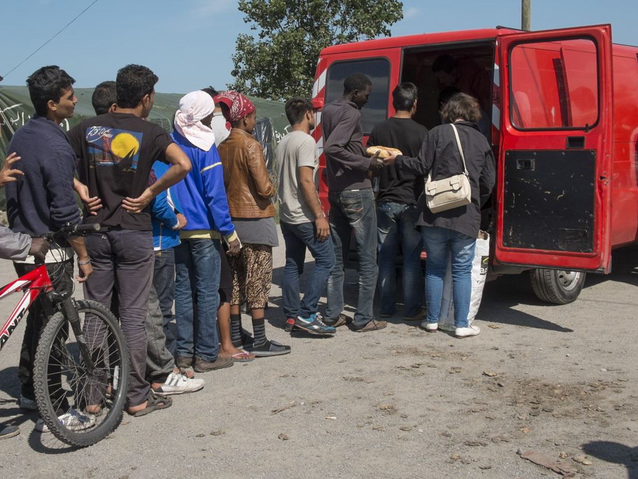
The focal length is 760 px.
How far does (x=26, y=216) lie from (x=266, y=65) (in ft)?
57.6

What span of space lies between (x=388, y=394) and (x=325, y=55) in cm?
358

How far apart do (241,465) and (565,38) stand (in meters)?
3.78

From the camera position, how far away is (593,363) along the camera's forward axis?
5130mm

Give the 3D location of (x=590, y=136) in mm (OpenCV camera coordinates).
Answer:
(1932, -737, 5538)

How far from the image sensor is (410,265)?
247 inches

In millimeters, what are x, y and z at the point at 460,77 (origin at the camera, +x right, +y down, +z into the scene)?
(1466, -1687, 7993)

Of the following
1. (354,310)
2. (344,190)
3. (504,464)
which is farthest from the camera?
(354,310)

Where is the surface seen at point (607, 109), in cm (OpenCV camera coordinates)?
(204, -92, 550)

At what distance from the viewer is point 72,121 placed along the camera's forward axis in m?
13.4

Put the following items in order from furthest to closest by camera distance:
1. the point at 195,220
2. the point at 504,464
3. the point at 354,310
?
the point at 354,310 → the point at 195,220 → the point at 504,464

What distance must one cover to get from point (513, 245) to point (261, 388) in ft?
7.89

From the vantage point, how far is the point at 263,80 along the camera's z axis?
69.9 ft

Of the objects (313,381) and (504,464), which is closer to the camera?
(504,464)

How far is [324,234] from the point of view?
225 inches

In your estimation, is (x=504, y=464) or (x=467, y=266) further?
(x=467, y=266)

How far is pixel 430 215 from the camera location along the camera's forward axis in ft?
19.0

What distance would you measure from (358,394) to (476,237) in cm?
183

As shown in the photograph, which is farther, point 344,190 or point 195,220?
point 344,190

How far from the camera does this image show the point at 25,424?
4.15 m

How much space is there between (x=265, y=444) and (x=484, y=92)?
5310mm

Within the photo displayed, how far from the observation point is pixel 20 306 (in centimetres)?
358

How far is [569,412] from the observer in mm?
4228
